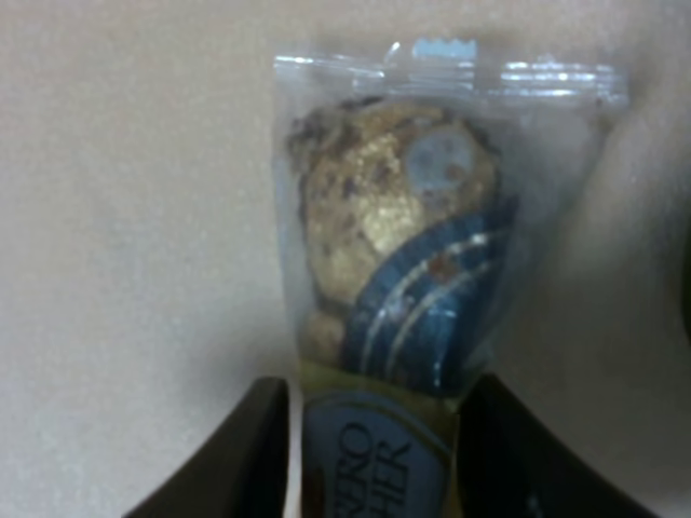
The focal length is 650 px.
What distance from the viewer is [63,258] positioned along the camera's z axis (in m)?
0.147

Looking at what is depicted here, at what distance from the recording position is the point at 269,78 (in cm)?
13.7

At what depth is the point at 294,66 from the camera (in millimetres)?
136

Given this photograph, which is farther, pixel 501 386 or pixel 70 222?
pixel 70 222

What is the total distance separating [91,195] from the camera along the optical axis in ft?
0.474

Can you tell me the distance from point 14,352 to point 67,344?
13mm

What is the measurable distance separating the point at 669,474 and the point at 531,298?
4.8cm

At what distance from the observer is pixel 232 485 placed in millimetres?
85

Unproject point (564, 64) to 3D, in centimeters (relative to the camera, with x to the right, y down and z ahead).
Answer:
(4.2, -3.9, 13.1)

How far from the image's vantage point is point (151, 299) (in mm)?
146

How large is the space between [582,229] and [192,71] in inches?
3.44

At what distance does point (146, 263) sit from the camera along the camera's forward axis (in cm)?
14.5

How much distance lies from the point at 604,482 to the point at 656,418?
63mm

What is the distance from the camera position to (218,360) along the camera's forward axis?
0.147 m

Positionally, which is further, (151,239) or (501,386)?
(151,239)

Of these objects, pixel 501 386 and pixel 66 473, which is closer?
pixel 501 386

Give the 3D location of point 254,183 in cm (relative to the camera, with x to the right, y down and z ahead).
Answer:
(-2.1, -1.7, 14.0)

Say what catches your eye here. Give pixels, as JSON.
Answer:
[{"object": "packet", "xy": [394, 248]}]
